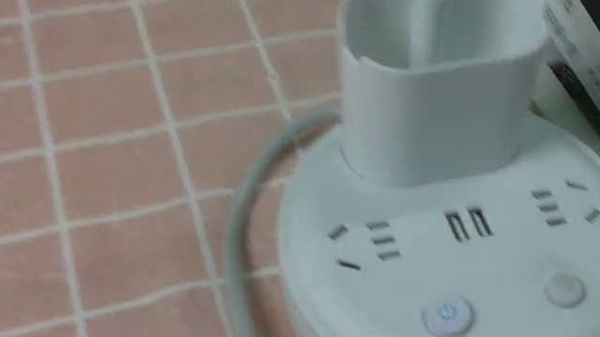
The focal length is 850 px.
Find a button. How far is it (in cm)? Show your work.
Pixel: (448, 317)
Edge pixels: (422, 319), (473, 319)
Size in pixels = 473 − 422 = 51 px
Actual size ≈ 1.7 cm
Distance from the camera = focal length × actual size ÷ size in pixels = 850 × 1.7 ÷ 51 = 28.3 cm
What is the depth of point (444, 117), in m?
0.284
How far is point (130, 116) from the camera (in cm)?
36.1
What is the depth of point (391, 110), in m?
0.278
